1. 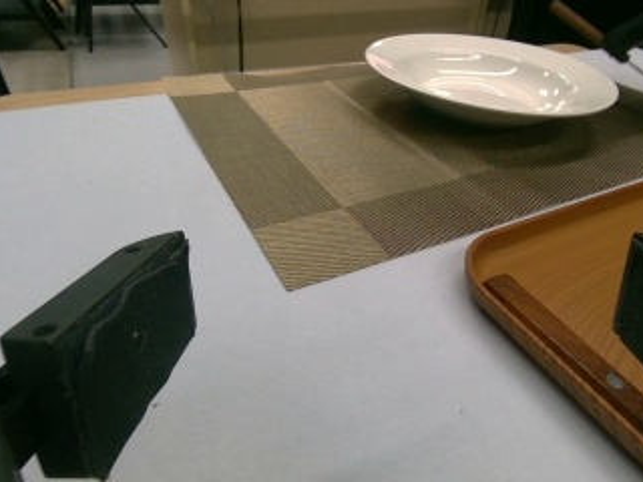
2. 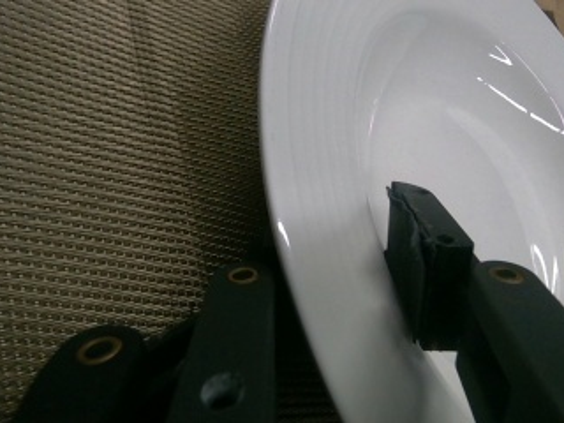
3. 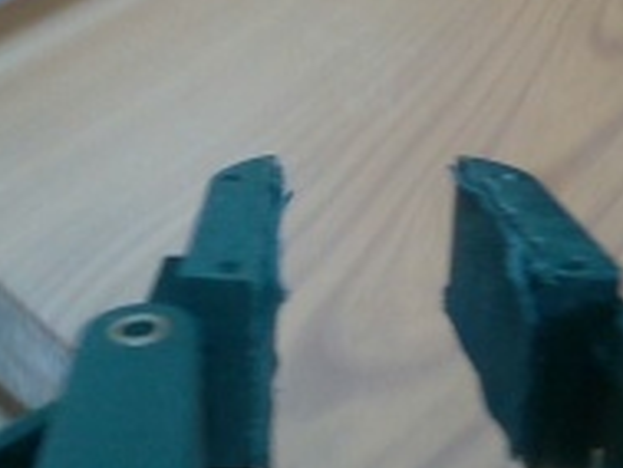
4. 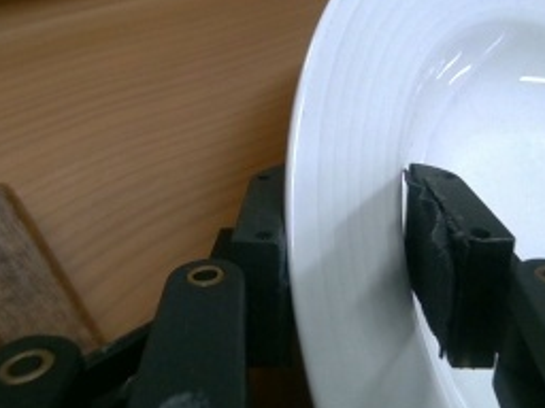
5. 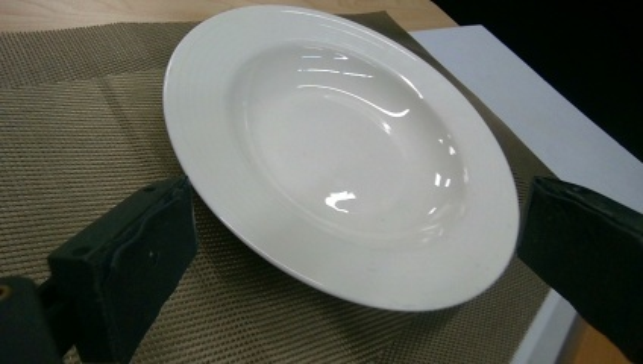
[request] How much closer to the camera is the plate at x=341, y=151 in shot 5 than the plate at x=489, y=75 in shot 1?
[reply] 21.2cm
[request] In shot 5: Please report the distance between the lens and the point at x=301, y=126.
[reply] 21.0cm
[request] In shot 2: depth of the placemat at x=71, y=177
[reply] 9.3cm
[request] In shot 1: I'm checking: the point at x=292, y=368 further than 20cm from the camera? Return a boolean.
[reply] false
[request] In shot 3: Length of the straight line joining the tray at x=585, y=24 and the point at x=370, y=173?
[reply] 12.2cm
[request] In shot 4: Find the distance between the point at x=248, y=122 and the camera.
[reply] 12.6cm
